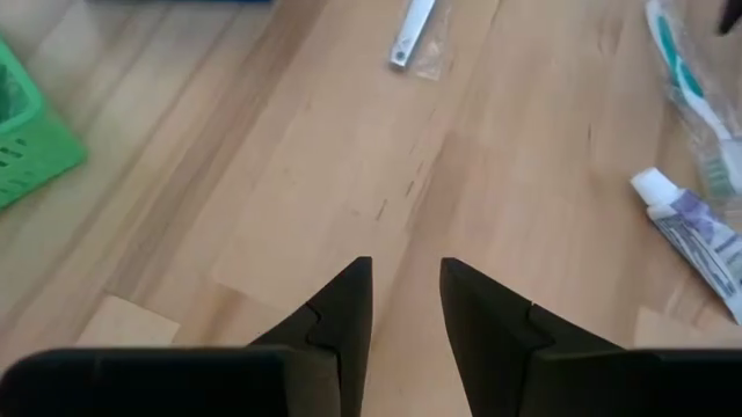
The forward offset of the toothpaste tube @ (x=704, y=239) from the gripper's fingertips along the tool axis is 9.4 centimetres.
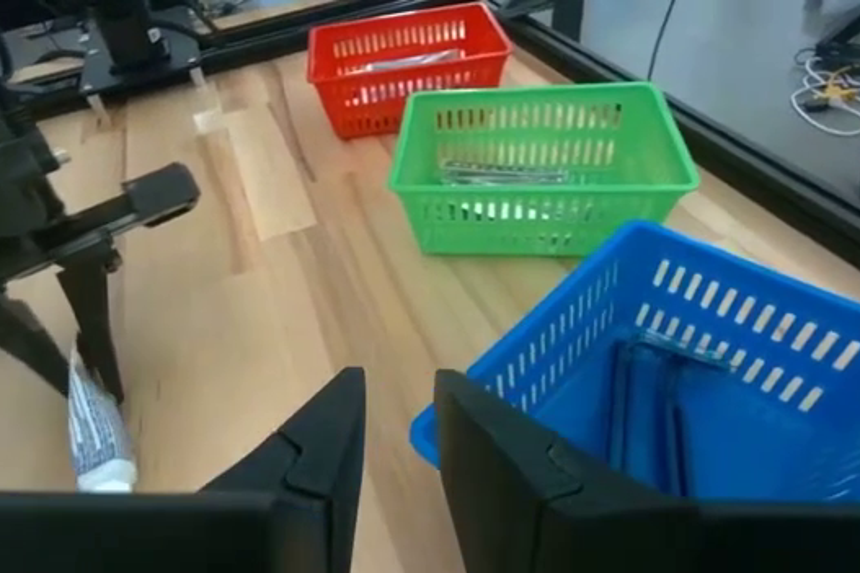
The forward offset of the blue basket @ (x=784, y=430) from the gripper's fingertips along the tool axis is 8.8 centimetres.
